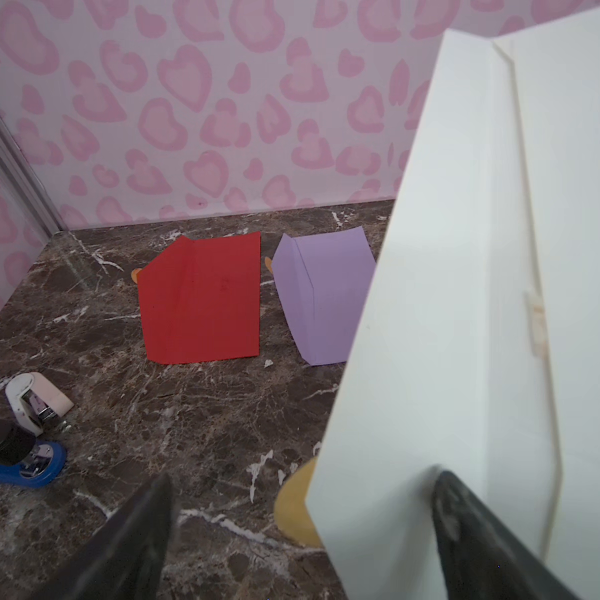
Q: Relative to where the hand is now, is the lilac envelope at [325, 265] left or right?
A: Right.
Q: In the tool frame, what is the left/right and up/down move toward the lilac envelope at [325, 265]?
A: Right: 3.6 centimetres and down: 8.4 centimetres.
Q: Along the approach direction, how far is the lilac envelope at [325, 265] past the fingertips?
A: 37.4 centimetres.
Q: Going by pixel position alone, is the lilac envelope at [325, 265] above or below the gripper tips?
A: Above.
